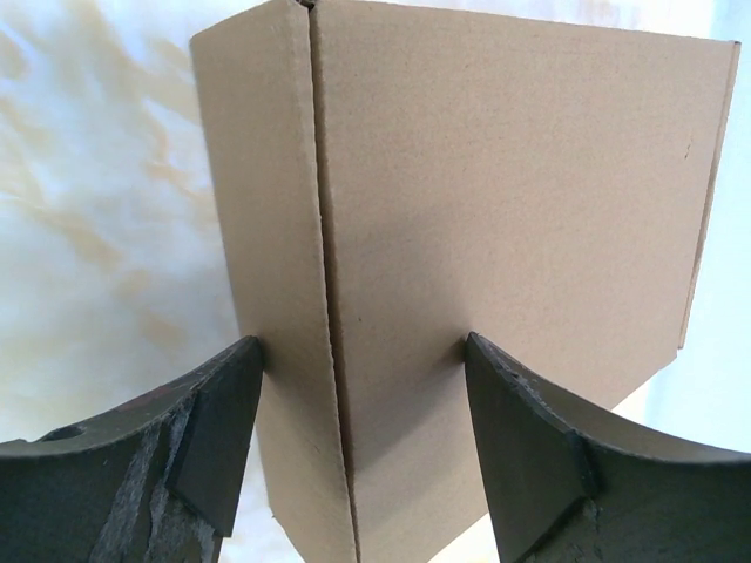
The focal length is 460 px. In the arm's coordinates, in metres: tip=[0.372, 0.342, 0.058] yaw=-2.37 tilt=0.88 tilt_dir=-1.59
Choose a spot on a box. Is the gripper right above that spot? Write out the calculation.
Box: pixel (434, 175)
Spot straight below the gripper: (364, 347)
Offset right in the image ~ 0.004 m
Offset up in the image ~ 0.056 m
Image right, in the arm's axes = (cos(yaw), sin(yaw)) = (cos(-2.37), sin(-2.37)) = (-0.717, -0.697)
Image up, in the arm's axes = (-sin(yaw), cos(yaw)) = (0.697, -0.717)
Move = offset right * image right + offset up * image up = 0.004 * (-0.717, -0.697) + 0.056 * (0.697, -0.717) = (0.036, -0.043) m
Goal = tip + move = (0.372, 0.342) + (0.036, -0.043) = (0.408, 0.299) m
Distance to move = sqrt(0.036**2 + (-0.043)**2) = 0.056 m
Lined up (within 0.02 m)? 0.056 >= 0.02, so no
